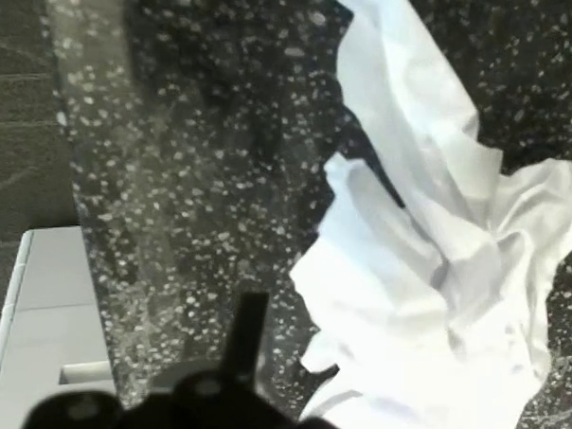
- Point x=279, y=420 is how far from the camera? Answer in a sentence.
- The distance from the camera to point x=279, y=420 comes out to 10.4 cm.
- Along the viewing direction, how far away is point x=53, y=294? Answer in a sentence.
- The estimated depth of point x=53, y=294 from the camera is 104.4 cm.
- How far away does point x=330, y=119 sit from the point where this was shot? Tell me briefly.
- Point x=330, y=119 has a depth from the camera of 18.5 cm.
- What depth would a depth sensor at the camera report for point x=97, y=21? Tell me briefly.
- Measured from the camera, point x=97, y=21 is 16.2 cm away.
- Camera distance of point x=527, y=210? Tell me briefly.
- Point x=527, y=210 lies at roughly 19.3 cm from the camera.
